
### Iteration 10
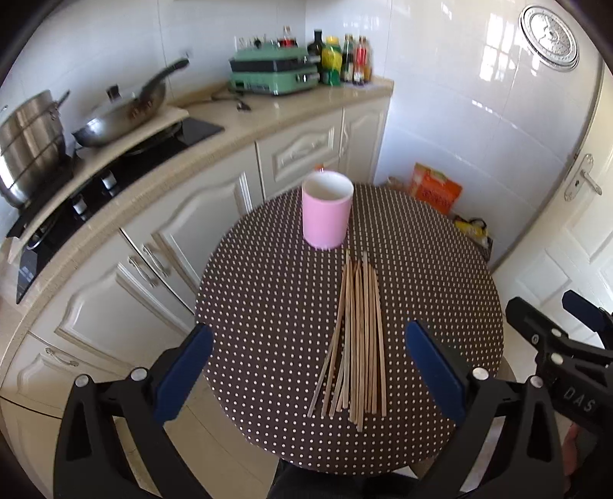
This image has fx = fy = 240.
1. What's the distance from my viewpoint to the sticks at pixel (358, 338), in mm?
roughly 370mm
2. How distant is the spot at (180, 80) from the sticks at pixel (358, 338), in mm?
roughly 1130mm

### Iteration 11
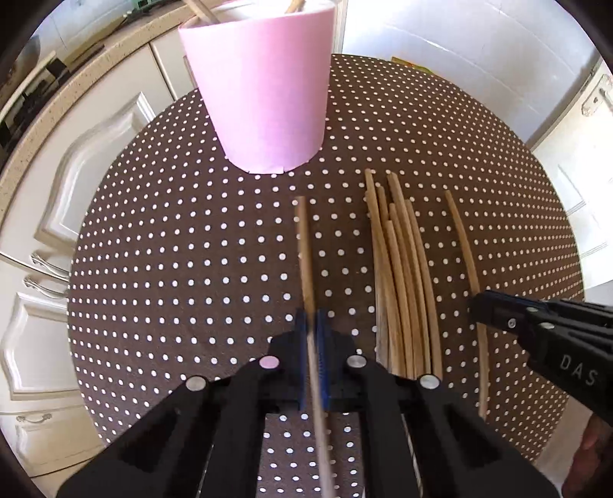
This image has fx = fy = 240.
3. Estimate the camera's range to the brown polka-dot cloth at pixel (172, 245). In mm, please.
roughly 133mm
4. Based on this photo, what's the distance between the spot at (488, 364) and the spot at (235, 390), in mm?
roughly 154mm
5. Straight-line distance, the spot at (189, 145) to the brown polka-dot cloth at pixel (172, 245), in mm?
roughly 88mm
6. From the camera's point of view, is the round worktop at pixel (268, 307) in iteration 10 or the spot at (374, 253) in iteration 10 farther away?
the spot at (374, 253) in iteration 10
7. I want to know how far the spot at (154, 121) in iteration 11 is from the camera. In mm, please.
roughly 173mm
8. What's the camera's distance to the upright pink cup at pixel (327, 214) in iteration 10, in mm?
roughly 414mm
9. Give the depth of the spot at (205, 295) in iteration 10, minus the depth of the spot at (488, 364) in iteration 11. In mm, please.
302mm
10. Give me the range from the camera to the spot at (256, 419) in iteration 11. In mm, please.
roughly 51mm
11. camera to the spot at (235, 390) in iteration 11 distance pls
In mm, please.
roughly 61mm
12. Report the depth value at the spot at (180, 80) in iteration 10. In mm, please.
roughly 685mm
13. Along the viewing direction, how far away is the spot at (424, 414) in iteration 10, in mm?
roughly 289mm
